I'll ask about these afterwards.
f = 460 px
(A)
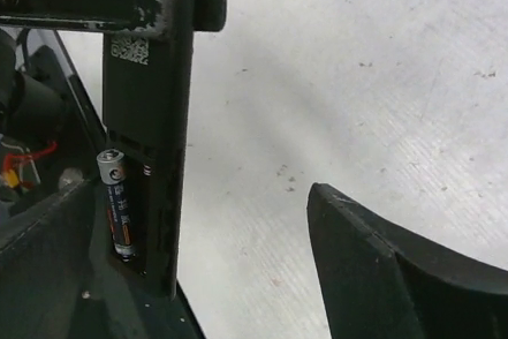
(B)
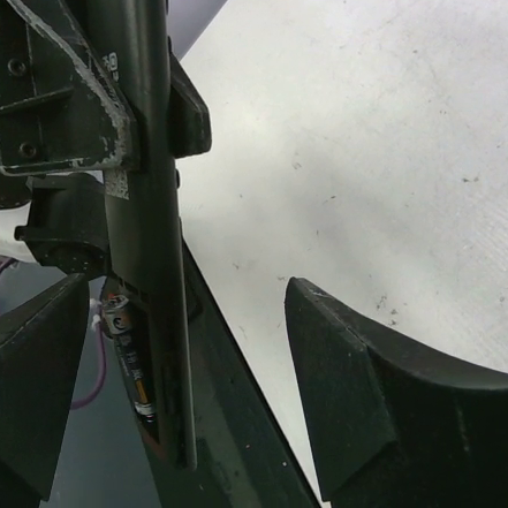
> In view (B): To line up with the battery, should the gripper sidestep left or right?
Left
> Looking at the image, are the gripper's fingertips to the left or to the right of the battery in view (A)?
Right
